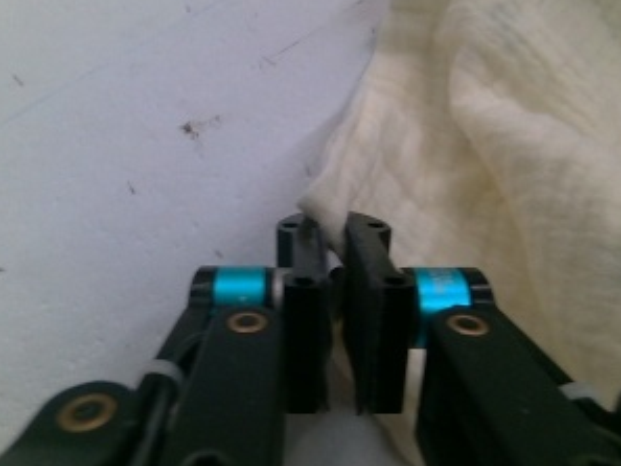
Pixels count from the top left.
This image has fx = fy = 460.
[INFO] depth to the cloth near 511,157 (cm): 13
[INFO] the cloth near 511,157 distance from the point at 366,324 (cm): 8
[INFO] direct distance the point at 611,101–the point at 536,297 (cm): 11
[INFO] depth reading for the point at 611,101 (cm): 18
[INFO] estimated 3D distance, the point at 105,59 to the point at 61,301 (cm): 9
